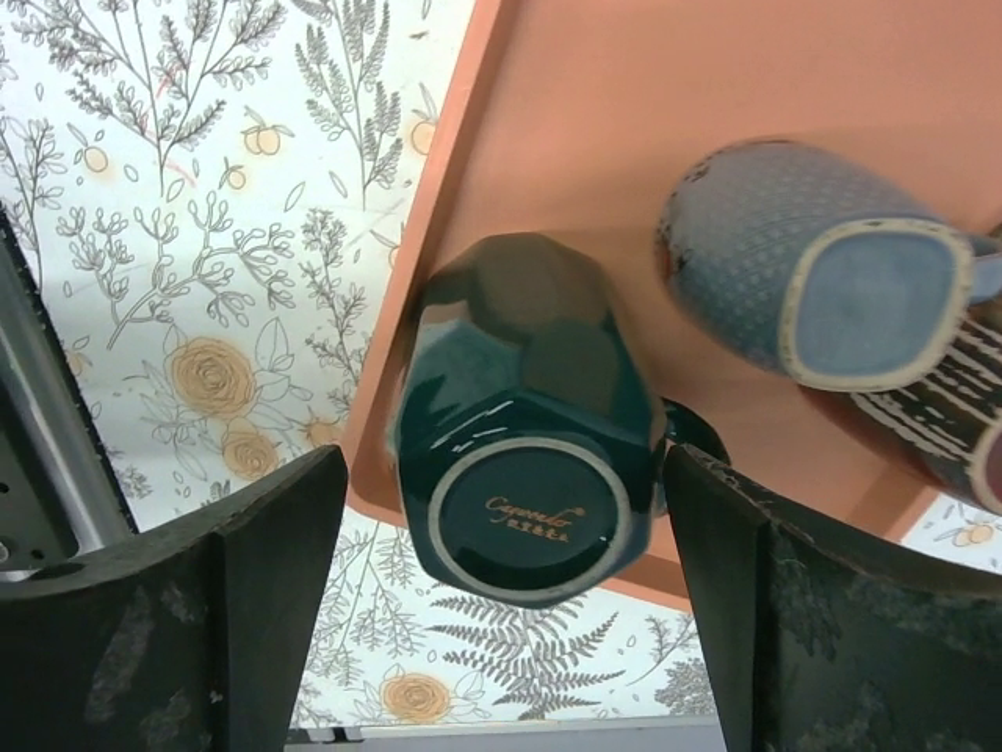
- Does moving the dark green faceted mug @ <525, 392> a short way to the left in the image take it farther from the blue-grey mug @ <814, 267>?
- Yes
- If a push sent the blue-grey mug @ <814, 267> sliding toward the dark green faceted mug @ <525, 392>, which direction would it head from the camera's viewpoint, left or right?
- Left
